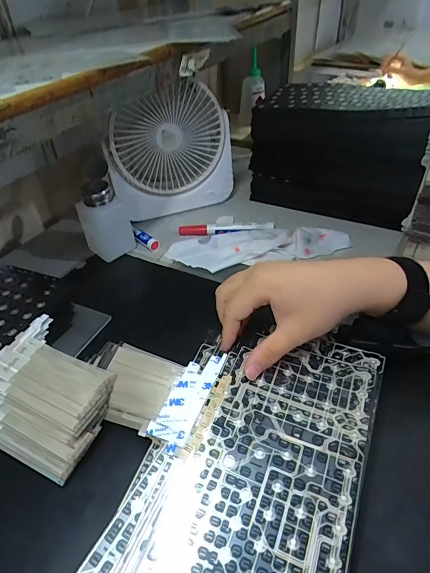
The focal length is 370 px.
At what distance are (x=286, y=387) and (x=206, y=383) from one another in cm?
7.0

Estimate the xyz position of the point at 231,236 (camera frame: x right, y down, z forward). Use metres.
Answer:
(0.024, -0.075, 0.543)

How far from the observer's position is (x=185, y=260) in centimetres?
51.1

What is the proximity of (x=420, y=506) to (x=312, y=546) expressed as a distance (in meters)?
0.098

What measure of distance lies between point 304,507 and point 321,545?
2.2 cm

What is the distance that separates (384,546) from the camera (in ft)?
0.851

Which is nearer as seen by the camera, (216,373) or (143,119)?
(216,373)

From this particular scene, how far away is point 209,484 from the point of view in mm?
263

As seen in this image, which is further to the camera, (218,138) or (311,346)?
(218,138)

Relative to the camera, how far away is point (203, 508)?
0.252 meters

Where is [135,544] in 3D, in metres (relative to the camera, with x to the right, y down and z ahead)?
(-0.052, 0.169, 0.242)

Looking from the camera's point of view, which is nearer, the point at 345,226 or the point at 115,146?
the point at 115,146

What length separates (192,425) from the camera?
0.292 meters

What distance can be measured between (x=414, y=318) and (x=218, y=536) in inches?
9.21

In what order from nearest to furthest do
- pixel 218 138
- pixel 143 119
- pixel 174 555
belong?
1. pixel 174 555
2. pixel 143 119
3. pixel 218 138

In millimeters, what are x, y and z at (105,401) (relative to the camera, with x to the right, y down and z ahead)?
(-97, 102, 326)

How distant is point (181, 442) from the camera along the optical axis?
0.932 feet

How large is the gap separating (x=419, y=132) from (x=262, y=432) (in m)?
0.411

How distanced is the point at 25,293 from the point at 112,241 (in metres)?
0.137

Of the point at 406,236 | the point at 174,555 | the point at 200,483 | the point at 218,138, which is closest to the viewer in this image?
the point at 174,555

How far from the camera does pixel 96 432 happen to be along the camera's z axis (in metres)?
0.314

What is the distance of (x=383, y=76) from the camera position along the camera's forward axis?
4.111 feet

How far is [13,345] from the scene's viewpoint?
1.182 ft
